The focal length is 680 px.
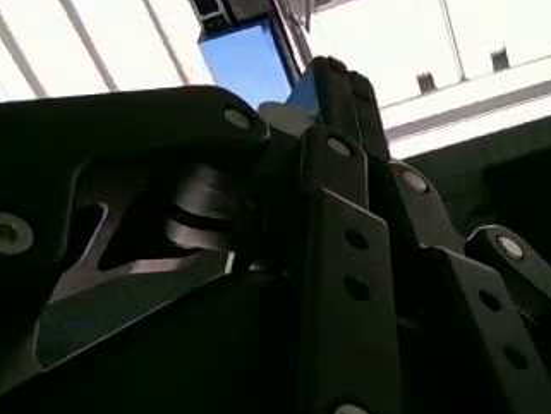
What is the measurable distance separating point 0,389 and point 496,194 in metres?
1.372

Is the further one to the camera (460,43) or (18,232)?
(460,43)

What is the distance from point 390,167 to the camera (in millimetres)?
128

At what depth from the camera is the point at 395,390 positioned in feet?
0.242

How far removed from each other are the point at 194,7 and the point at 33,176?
0.109 meters

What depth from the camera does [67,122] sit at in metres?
0.094

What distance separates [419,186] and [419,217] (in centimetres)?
1.2

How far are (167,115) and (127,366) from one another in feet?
0.152

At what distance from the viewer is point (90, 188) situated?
0.308 ft

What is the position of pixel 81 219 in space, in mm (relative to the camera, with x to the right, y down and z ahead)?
(-27, 2, 97)

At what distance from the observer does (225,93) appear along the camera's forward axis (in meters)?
0.119

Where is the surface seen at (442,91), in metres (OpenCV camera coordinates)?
(0.090, -0.062, 0.361)

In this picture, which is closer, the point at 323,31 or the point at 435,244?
the point at 435,244

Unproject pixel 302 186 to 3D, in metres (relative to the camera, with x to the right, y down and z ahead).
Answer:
(0.004, -0.003, 0.107)

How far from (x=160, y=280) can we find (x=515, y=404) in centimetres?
5.1

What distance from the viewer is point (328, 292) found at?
8.2 centimetres

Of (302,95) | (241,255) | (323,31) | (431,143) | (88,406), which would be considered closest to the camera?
(88,406)

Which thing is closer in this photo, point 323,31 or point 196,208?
point 196,208

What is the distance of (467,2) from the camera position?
332 millimetres

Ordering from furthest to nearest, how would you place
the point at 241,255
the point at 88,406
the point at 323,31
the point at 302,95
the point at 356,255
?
the point at 323,31, the point at 302,95, the point at 241,255, the point at 356,255, the point at 88,406

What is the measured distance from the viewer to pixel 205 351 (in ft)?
0.252

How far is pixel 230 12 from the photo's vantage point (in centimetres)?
18.0

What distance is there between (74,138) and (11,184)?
1.4cm
